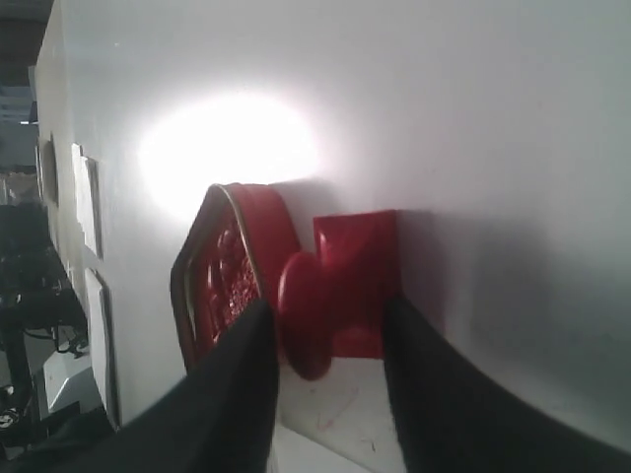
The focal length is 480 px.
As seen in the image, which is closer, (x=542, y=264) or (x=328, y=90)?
(x=542, y=264)

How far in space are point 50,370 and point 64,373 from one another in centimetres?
4.3

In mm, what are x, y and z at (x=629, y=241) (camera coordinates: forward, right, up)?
(83, 53, -5)

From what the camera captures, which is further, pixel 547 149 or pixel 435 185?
pixel 435 185

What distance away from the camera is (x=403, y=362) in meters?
0.089

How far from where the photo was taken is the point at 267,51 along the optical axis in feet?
0.617

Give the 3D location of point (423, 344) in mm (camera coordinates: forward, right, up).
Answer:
(90, 20, -24)

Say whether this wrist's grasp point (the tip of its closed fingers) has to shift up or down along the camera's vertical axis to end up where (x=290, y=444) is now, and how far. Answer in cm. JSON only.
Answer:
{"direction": "down", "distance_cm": 5.8}

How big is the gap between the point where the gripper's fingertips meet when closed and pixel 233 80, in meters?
0.140

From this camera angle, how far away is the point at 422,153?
4.72 inches

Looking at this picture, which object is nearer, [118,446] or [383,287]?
[118,446]

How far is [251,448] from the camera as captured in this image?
9.3 centimetres

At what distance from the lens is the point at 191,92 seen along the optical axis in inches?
10.40

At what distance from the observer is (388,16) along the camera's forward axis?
0.128 meters

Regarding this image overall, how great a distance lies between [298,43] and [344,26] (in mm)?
28

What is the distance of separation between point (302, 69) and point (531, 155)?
0.093 m

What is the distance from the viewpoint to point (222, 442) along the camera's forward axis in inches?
2.80

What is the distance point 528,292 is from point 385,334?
0.099 ft

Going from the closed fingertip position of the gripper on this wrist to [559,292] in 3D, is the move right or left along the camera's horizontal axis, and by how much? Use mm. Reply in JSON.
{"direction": "right", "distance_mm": 45}

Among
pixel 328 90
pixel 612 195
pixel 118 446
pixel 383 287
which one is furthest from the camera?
pixel 328 90

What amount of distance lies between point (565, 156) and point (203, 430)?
7.6 centimetres

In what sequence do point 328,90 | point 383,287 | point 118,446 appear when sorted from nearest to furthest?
point 118,446 → point 383,287 → point 328,90

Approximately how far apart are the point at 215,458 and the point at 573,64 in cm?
8.6

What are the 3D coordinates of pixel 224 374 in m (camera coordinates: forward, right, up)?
(0.082, -0.015, -0.027)

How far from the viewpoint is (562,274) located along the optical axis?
0.304ft

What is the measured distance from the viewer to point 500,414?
0.226 feet

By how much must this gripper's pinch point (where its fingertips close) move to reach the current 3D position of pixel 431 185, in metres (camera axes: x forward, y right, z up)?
(-0.002, 0.027, 0.040)
